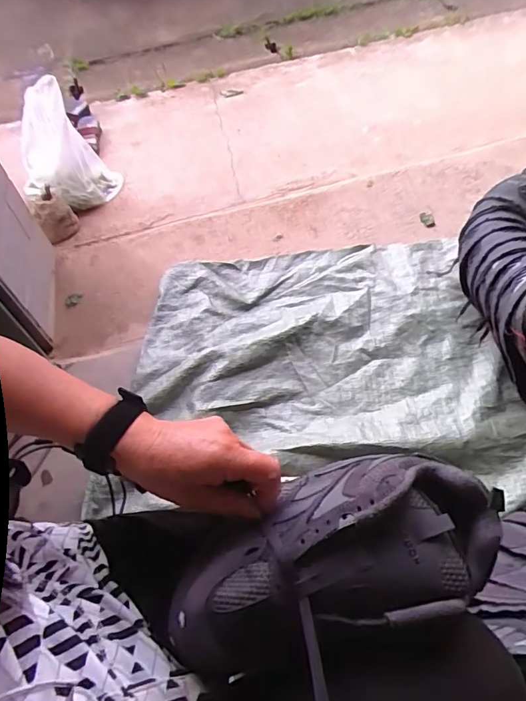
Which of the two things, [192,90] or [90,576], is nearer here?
[90,576]

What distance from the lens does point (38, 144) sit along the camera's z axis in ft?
3.744

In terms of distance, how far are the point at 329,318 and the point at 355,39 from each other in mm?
1479

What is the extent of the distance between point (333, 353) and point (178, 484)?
62.6 centimetres

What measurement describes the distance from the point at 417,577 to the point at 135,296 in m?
0.893

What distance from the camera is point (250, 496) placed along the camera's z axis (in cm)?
36.4

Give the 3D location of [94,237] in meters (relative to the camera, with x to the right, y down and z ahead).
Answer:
(-0.440, -0.296, 1.201)

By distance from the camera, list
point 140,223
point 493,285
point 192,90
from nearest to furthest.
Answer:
point 493,285 → point 140,223 → point 192,90

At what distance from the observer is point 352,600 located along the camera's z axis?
31.3 cm

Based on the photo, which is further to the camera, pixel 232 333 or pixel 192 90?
pixel 192 90

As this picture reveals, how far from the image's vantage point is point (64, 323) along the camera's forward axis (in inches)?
40.84

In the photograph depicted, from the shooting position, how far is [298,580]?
0.320 m

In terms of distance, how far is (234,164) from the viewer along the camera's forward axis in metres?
1.487

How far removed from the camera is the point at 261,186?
1.337 meters

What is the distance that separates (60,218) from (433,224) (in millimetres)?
939

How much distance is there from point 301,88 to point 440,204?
717mm

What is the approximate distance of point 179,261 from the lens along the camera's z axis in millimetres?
1077

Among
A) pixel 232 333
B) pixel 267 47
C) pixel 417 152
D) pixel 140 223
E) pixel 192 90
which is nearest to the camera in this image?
pixel 232 333

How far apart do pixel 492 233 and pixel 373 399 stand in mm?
388

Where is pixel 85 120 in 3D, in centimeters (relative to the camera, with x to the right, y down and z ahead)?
(-54.3, -70.3, 140.5)

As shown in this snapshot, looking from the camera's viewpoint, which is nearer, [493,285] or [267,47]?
[493,285]

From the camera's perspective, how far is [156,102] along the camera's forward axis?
5.070 ft

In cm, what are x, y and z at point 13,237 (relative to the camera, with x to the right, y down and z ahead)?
(-51.6, -23.4, 94.9)
